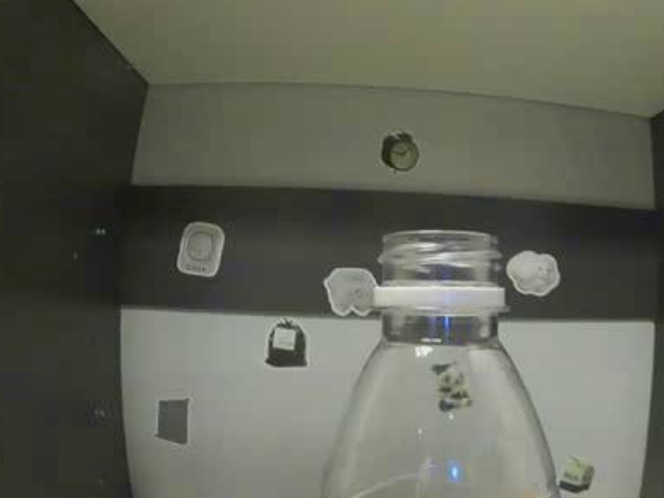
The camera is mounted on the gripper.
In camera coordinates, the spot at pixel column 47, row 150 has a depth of 13 in.
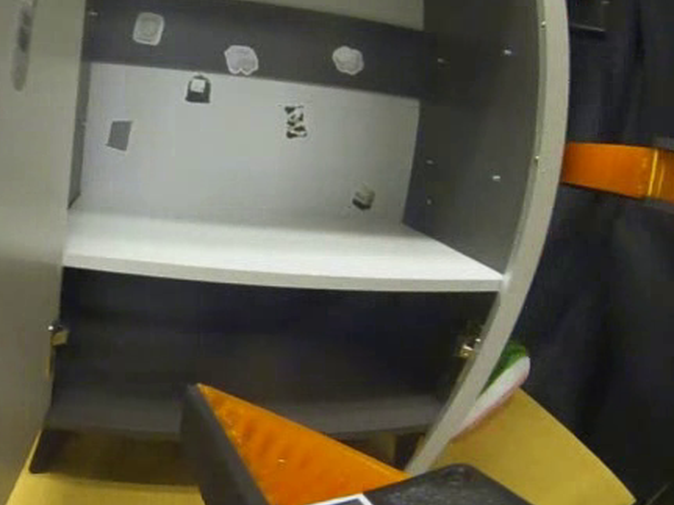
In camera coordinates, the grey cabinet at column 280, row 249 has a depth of 21 in.
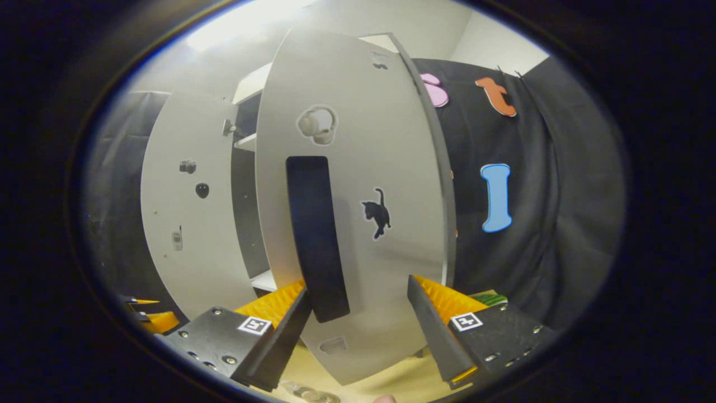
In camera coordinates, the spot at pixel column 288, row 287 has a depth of 5 in.
